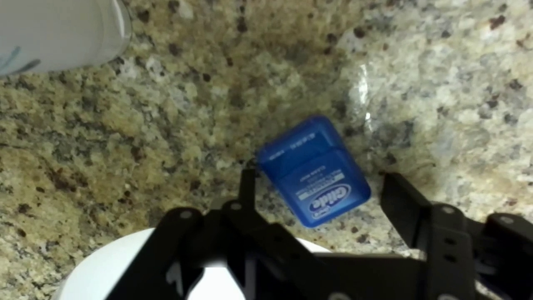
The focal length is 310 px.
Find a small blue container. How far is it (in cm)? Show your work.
Pixel: (306, 161)
Edge pixels: (287, 132), (339, 214)
Size in pixels = √((339 - 287)² + (214 - 132)²) = 97 px
Physical size ≈ 4.9 cm
Distance from the camera = focal length · physical size / size in pixels = 310 · 4.9 / 97 = 15.7 cm
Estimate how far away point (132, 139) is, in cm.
16.8
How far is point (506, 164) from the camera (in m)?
0.15
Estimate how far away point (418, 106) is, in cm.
14.7
